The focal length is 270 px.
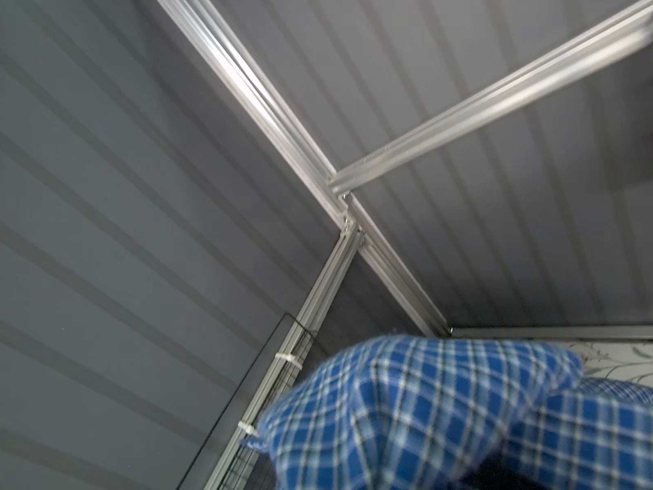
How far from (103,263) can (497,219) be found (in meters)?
0.536

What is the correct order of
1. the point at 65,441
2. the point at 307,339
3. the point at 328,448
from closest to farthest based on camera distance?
the point at 328,448, the point at 65,441, the point at 307,339

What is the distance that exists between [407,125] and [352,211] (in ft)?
0.615

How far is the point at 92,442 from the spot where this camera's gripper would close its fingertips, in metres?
0.313

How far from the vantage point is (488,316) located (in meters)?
0.612

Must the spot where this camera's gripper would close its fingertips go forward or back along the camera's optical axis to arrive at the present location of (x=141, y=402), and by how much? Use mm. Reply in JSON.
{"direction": "forward", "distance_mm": 209}

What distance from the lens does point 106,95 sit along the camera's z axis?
1.110 ft

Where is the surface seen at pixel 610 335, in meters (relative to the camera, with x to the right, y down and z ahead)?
(0.513, 0.153, 0.463)

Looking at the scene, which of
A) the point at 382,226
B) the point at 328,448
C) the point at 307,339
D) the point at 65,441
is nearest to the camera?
the point at 328,448

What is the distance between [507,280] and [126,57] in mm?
685

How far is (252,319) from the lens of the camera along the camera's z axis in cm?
39.9

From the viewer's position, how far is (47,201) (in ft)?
0.943

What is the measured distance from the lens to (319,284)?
47.7 centimetres

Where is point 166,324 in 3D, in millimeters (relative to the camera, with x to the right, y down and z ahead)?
(-185, 86, 331)

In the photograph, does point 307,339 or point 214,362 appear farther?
point 307,339

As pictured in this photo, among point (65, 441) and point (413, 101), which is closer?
point (65, 441)

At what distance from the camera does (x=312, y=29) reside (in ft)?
1.217

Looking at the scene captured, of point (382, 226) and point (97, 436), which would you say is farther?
point (382, 226)

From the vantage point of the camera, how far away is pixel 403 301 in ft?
2.098

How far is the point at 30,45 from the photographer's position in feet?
0.994

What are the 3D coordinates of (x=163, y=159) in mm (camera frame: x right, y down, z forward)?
(-207, -102, 365)

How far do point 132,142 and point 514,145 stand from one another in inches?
19.07

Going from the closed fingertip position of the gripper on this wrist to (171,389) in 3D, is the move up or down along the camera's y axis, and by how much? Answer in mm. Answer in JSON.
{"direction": "down", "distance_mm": 102}

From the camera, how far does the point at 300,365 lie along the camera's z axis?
39.8 cm

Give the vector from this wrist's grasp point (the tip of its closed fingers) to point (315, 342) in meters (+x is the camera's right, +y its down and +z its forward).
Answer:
(-0.021, 0.092, 0.341)

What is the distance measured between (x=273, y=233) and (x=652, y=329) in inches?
25.80

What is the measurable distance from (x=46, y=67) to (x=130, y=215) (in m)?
0.161
